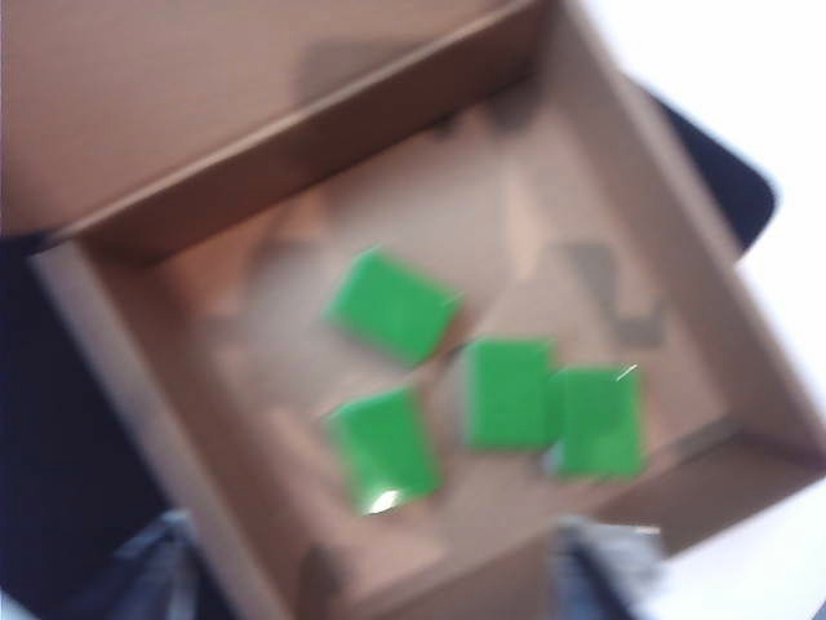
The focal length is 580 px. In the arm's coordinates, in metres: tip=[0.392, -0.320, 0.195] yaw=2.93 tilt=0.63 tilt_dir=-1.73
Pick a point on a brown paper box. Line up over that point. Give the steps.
Brown paper box: pixel (118, 336)
Spot straight below the gripper: (411, 450)
Error right in the picture: about -0.096 m
Error up in the picture: about 0.039 m
Picture right, in the arm's axes = (cos(yaw), sin(yaw)) = (cos(2.93), sin(2.93)) = (-0.978, 0.210)
Picture up, in the arm's axes = (-sin(yaw), cos(yaw)) = (-0.210, -0.978)
Move = error right * picture right + error up * picture up = -0.096 * (-0.978, 0.210) + 0.039 * (-0.210, -0.978) = (0.086, -0.058) m
New position = tip + move = (0.392, -0.320) + (0.086, -0.058) = (0.478, -0.378) m
Distance to move = sqrt(0.086^2 + (-0.058)^2) = 0.104 m
Lined up already (within 0.02 m)? 0.104 >= 0.02, so no
